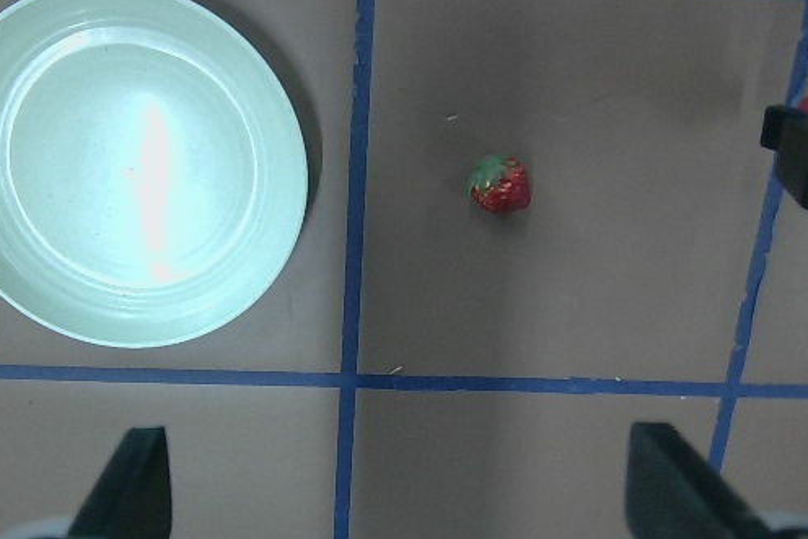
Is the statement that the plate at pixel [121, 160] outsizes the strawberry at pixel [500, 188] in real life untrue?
No.
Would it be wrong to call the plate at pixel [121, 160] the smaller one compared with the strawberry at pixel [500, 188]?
Yes.
